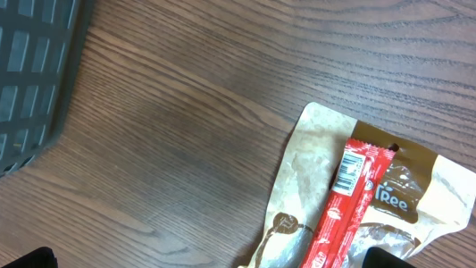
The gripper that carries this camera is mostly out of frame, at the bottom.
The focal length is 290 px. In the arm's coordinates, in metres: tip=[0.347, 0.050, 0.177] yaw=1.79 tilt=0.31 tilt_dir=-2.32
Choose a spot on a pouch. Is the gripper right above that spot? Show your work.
Pouch: pixel (310, 170)
Going straight down, the gripper lands at: (238, 159)
Error right in the picture: about 0.063 m
Error up in the picture: about -0.003 m
Picture right, in the arm's axes = (cos(yaw), sin(yaw)) = (cos(1.79), sin(1.79)) = (-0.217, 0.976)
Picture up, in the arm's axes = (-sin(yaw), cos(yaw)) = (-0.976, -0.217)
Move = error right * picture right + error up * picture up = 0.063 * (-0.217, 0.976) + (-0.003) * (-0.976, -0.217) = (-0.011, 0.062) m
Target = tip + move = (0.347, 0.050) + (-0.011, 0.062) = (0.336, 0.112) m
Distance to move = sqrt((-0.011)^2 + 0.062^2) = 0.063 m
Lined up (within 0.02 m)? 0.063 >= 0.02, so no
